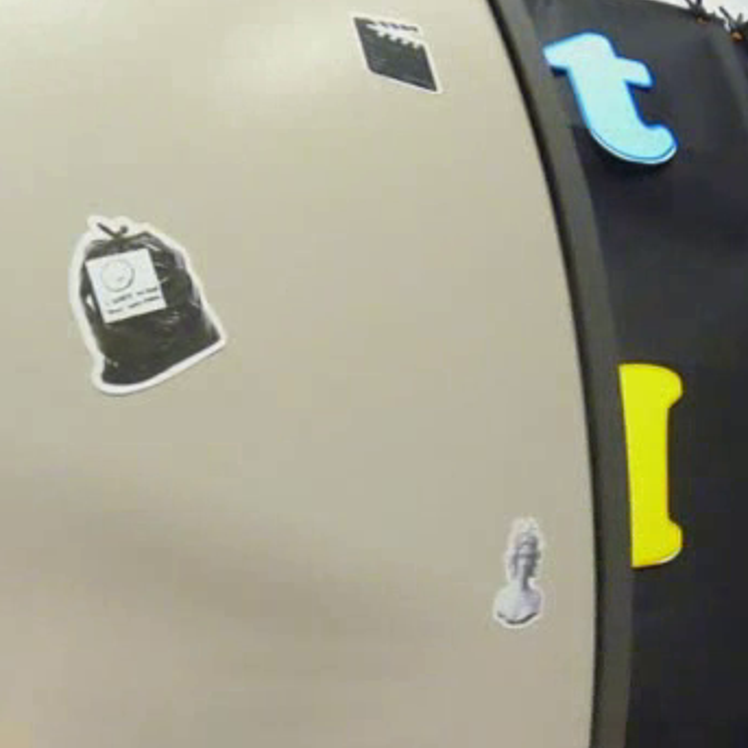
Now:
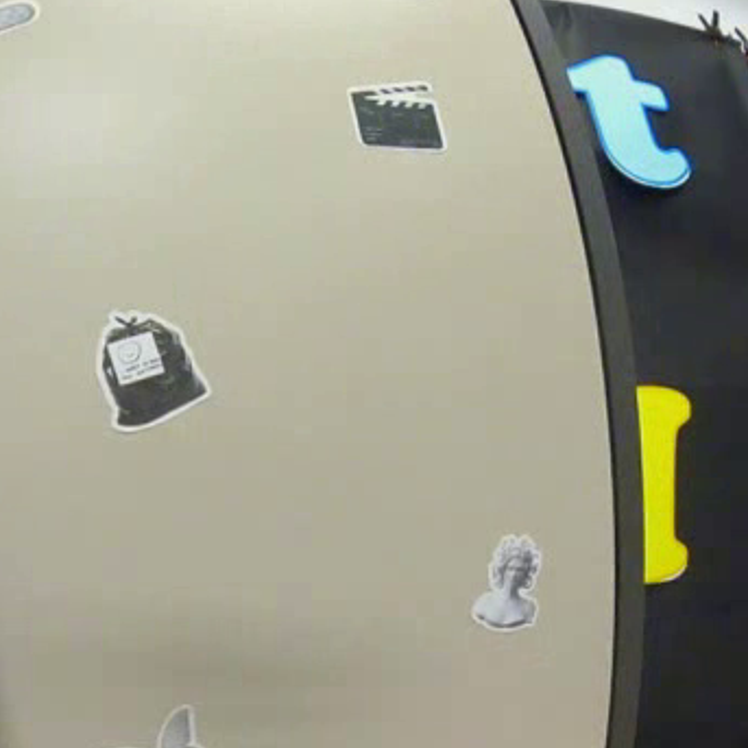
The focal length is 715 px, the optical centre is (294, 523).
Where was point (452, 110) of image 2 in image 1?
[443, 54]
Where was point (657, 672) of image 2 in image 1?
[651, 659]
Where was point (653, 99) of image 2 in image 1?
[636, 75]
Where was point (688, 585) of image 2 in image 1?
[682, 569]
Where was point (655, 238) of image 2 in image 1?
[641, 215]
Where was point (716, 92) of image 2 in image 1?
[701, 69]
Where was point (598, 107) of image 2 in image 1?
[580, 84]
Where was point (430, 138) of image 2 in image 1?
[425, 79]
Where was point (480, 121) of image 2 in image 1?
[471, 67]
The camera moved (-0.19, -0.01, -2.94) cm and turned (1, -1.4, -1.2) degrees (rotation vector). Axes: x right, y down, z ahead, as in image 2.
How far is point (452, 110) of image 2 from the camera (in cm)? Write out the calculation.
Match in image 1: (443, 54)
Lens distortion: too large to triangulate
Depth by eye ≈ 27.0 cm
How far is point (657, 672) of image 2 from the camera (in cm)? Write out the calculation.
Match in image 1: (651, 659)
Lens distortion: too large to triangulate
Depth by eye ≈ 88.8 cm
